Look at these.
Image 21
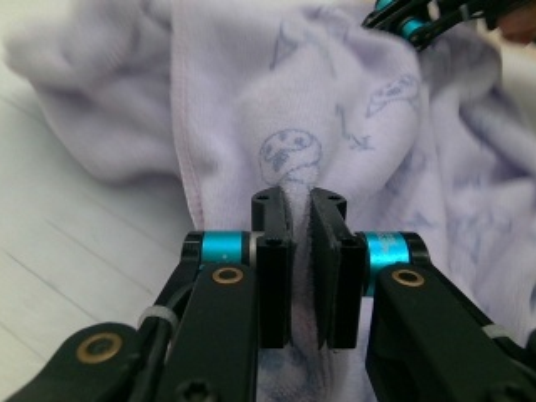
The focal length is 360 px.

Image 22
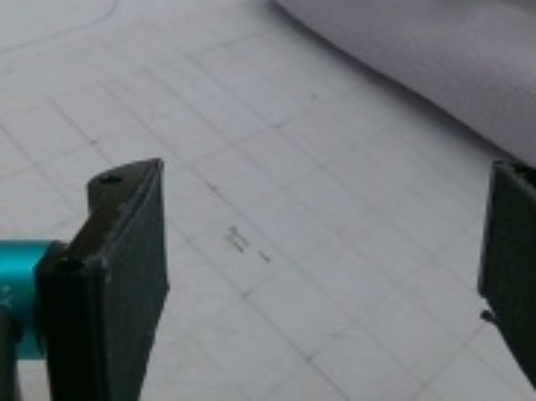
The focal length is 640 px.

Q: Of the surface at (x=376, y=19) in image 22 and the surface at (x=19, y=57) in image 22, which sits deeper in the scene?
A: the surface at (x=376, y=19) in image 22
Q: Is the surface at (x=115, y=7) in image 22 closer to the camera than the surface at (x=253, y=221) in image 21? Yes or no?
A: no
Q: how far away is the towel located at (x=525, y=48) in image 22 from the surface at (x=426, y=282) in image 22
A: 10.2 cm
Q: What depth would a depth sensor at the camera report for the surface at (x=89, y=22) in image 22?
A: 24.7 cm
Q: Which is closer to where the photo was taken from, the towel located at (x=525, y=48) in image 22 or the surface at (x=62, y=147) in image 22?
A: the surface at (x=62, y=147) in image 22
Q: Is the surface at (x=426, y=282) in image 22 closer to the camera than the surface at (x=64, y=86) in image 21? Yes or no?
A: no
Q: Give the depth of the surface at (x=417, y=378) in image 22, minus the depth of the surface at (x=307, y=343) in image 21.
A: 7.2 cm
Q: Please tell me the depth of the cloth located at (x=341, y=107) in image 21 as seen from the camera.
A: 15.7 cm
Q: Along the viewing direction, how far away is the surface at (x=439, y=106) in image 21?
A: 20.2 cm
